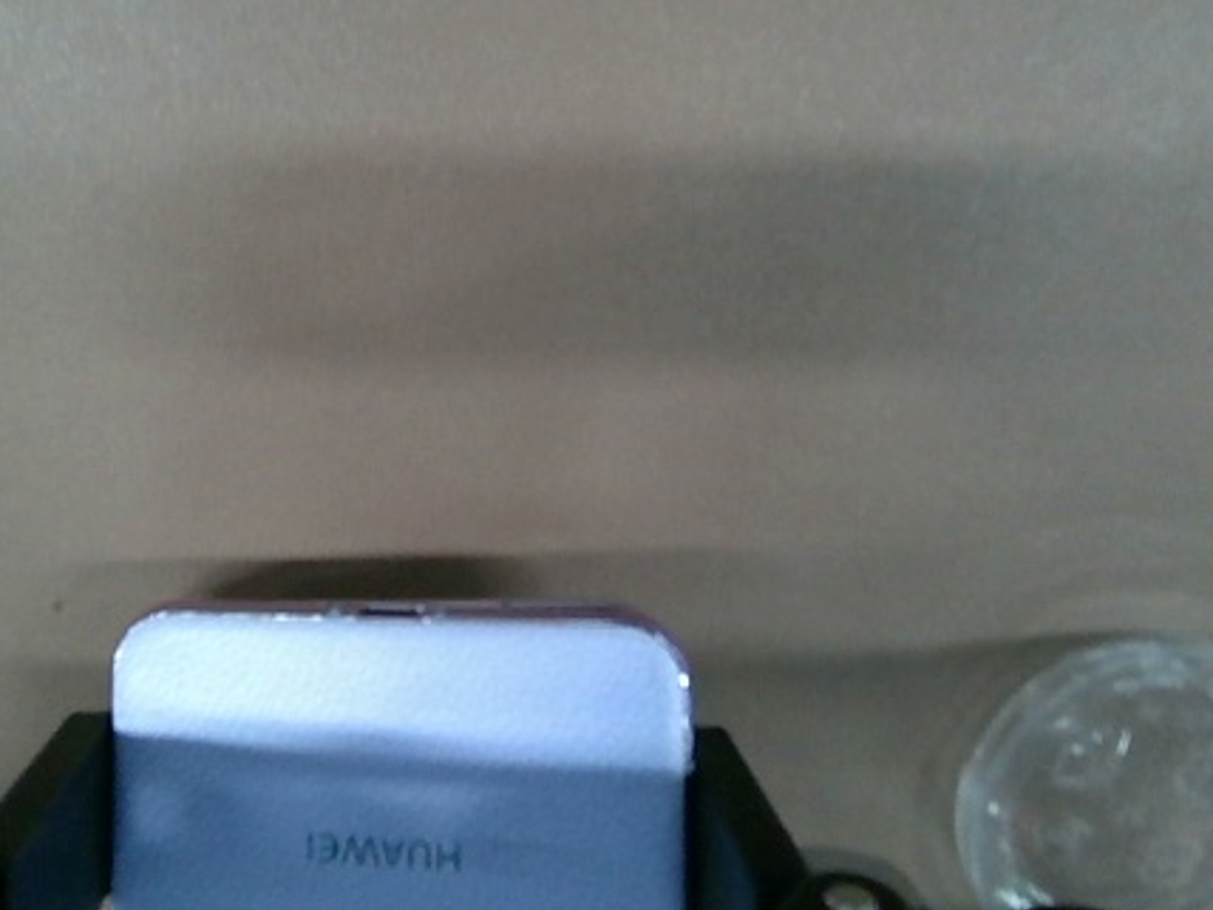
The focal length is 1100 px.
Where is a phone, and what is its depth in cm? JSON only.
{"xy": [403, 817], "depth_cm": 13.4}
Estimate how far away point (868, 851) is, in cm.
18.1
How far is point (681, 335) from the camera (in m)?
0.162
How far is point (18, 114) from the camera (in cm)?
15.0
